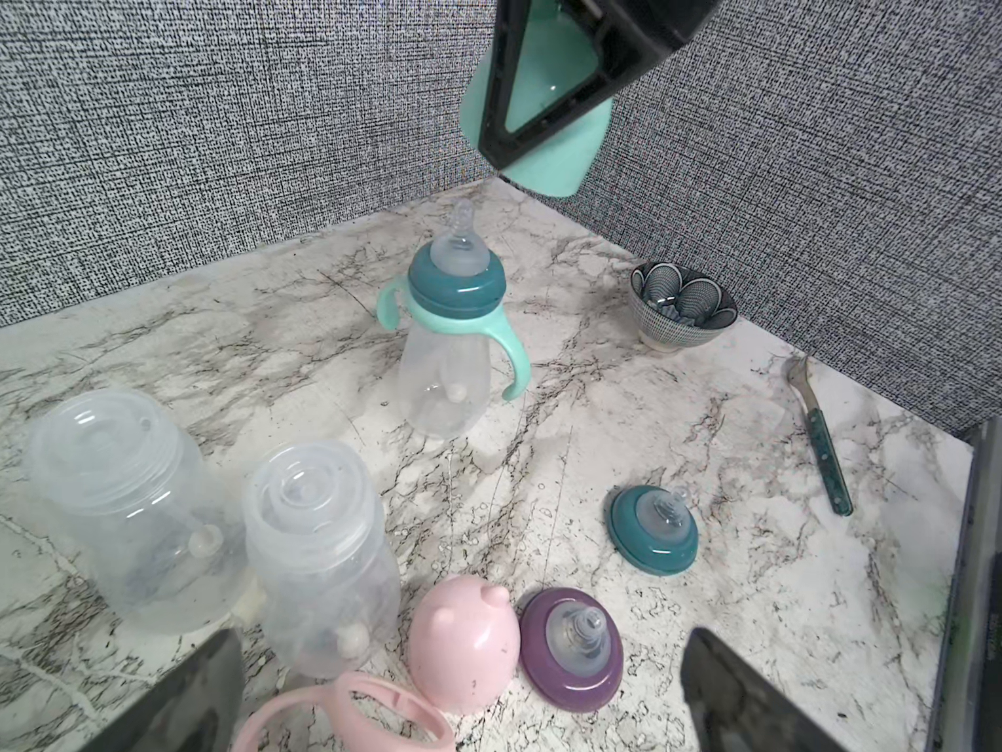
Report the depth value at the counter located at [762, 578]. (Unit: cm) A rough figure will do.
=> around 33 cm
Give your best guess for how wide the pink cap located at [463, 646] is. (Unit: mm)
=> around 62 mm
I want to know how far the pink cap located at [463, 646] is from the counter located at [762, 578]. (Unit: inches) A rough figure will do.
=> around 10 in
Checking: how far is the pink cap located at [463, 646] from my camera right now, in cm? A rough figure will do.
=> around 23 cm
